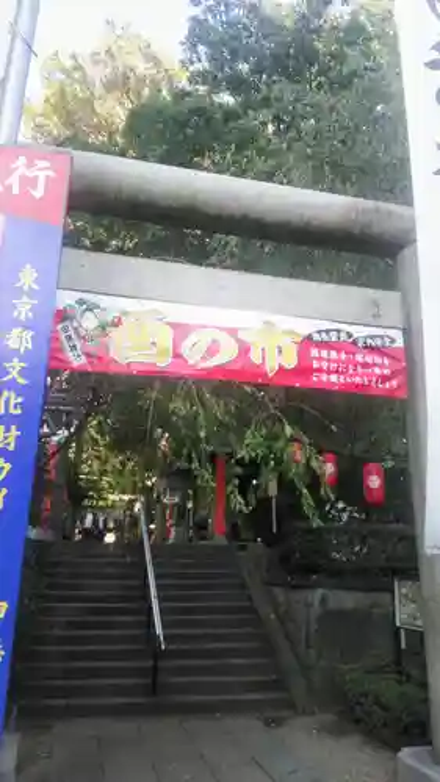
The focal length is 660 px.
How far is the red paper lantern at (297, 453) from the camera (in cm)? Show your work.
Edge pixels: (296, 440), (297, 463)
Real size ≈ 21.5 cm
Apparent size = sqrt((297 - 296)^2 + (463 - 440)^2) = 23 px
Distance = focal length * real size / apparent size = 660 * 21.5 / 23 = 617.0 cm
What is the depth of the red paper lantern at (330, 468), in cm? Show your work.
Edge pixels: (329, 452), (332, 487)
Real size ≈ 40.5 cm
Apparent size = sqrt((332 - 329)^2 + (487 - 452)^2) = 35 px
Distance = focal length * real size / apparent size = 660 * 40.5 / 35 = 763.7 cm
